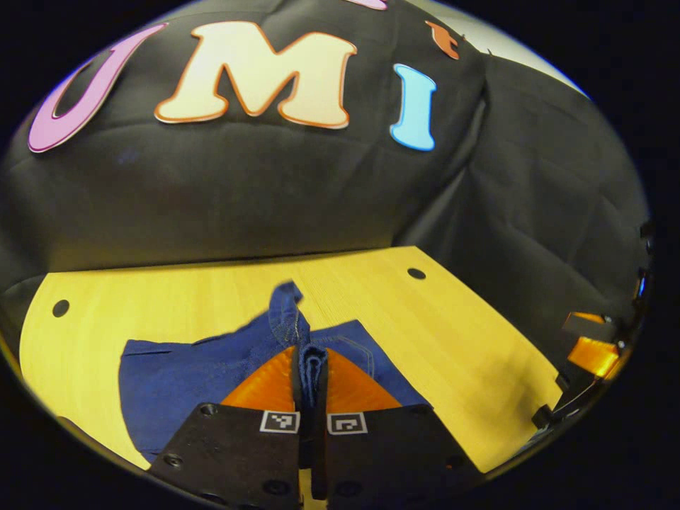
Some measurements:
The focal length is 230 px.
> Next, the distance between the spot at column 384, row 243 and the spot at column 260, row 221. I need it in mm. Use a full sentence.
The distance of the spot at column 384, row 243 from the spot at column 260, row 221 is about 372 millimetres.
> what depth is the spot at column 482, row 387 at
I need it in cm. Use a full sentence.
Relative to the camera, the spot at column 482, row 387 sits at a depth of 27.8 centimetres.
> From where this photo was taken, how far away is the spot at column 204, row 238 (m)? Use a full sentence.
From the lens, the spot at column 204, row 238 is about 0.379 metres away.
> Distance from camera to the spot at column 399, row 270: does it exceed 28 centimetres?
yes
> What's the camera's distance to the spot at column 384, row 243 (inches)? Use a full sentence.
The camera sees the spot at column 384, row 243 at a depth of 25.7 inches.
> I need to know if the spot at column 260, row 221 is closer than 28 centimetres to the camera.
no
